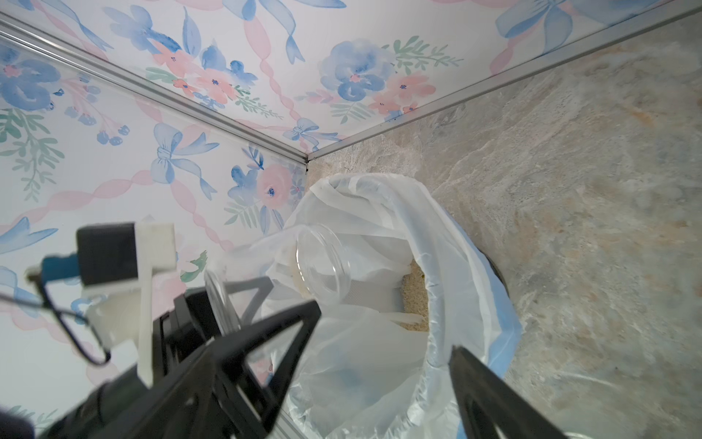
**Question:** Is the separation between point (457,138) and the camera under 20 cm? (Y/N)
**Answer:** N.

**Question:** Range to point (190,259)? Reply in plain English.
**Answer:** Close to 64.3 cm.

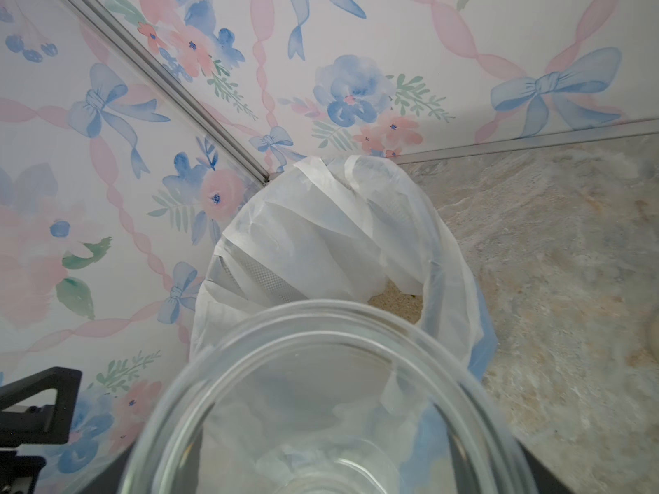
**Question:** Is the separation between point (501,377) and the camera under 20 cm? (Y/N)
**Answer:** N.

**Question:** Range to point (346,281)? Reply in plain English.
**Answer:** Close to 38.2 cm.

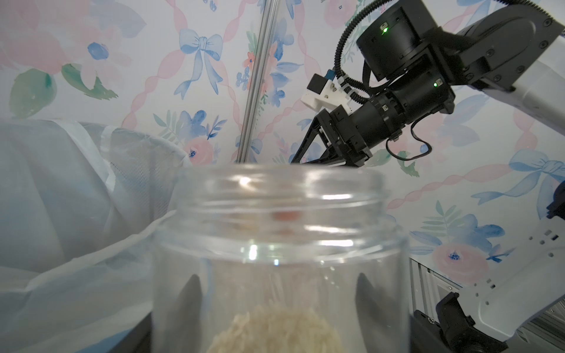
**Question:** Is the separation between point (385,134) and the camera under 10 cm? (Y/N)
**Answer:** N.

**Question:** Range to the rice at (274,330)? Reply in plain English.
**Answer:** Close to 6.3 cm.

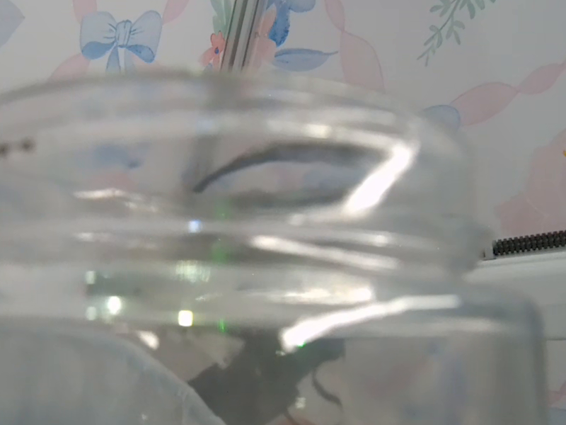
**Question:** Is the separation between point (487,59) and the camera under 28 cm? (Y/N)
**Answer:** N.

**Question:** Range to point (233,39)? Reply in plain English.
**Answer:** Close to 79.9 cm.

